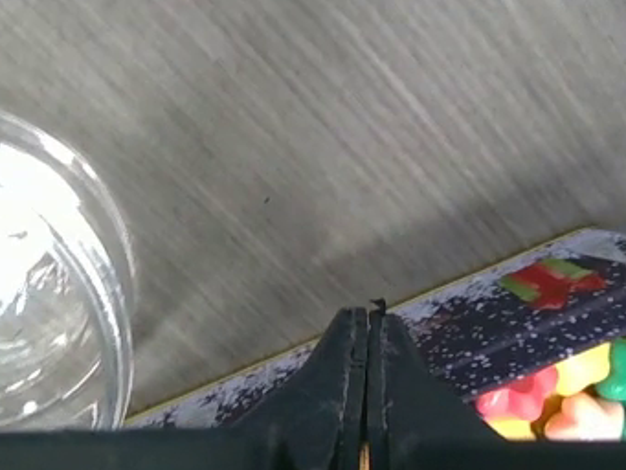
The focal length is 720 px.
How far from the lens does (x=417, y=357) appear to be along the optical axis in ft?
0.37

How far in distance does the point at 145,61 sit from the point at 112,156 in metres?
0.02

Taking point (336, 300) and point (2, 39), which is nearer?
point (2, 39)

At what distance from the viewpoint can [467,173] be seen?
0.19 m

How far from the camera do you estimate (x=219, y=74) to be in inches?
6.79

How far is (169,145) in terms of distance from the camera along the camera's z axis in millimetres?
174

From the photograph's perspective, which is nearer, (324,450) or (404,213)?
(324,450)

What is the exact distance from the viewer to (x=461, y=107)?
18.6 cm

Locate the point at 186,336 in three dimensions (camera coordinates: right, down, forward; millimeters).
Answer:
(-31, 26, 185)

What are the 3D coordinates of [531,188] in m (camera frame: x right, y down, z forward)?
(0.061, -0.013, 0.195)

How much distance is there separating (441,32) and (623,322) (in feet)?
0.28

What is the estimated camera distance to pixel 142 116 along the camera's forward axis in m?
0.17

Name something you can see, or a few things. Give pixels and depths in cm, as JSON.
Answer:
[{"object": "tin", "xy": [601, 300], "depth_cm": 15.6}]

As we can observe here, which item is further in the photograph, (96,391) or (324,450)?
(96,391)

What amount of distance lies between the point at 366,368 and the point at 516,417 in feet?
0.28

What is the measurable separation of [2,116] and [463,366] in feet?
0.38

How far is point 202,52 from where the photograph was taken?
171 millimetres

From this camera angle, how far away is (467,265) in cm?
19.7
